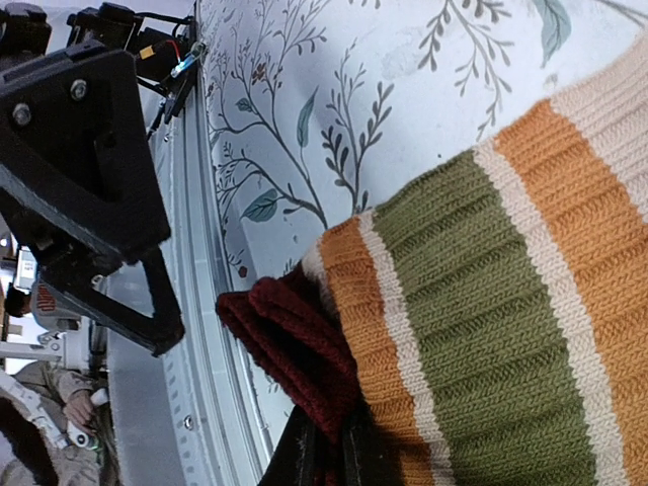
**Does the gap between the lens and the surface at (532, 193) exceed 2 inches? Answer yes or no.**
yes

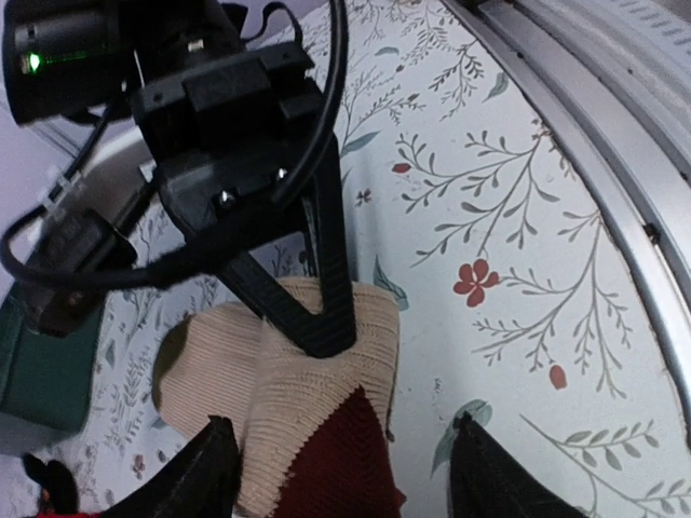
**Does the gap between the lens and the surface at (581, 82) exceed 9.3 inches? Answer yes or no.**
no

